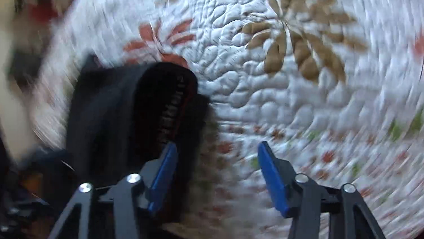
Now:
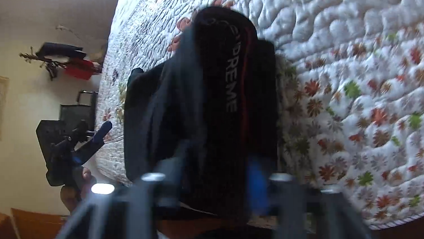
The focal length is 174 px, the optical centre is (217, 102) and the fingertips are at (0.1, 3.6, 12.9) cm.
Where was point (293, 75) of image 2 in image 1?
[214, 130]
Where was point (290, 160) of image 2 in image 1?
[193, 191]
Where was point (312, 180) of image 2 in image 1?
[207, 211]
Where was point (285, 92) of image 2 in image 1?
[203, 140]
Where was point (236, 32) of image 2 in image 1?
[181, 80]
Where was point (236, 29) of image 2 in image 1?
[181, 78]
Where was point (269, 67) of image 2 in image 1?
[198, 113]
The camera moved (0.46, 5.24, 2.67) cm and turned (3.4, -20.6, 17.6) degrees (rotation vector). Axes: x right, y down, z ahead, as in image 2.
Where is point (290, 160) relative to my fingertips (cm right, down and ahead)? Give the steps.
Match in image 1: (193, 191)
Lens distortion: too large to triangulate
Depth by eye ≈ 12.7 cm
Right of the camera ≈ 5.9 cm
Down from the camera ≈ 4.7 cm
Offset = (right, down, depth) − fingertips = (5.9, 4.7, 12.7) − (0.1, 3.6, 12.9) = (5.8, 1.1, -0.2) cm
Between the fingers? no
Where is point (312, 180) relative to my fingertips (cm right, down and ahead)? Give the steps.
Match in image 1: (207, 211)
Lens distortion: too large to triangulate
Depth by eye ≈ 11.3 cm
Right of the camera ≈ 7.6 cm
Down from the camera ≈ 6.1 cm
Offset = (right, down, depth) − fingertips = (7.6, 6.1, 11.3) − (0.1, 3.6, 12.9) = (7.5, 2.5, -1.6) cm
Between the fingers? no
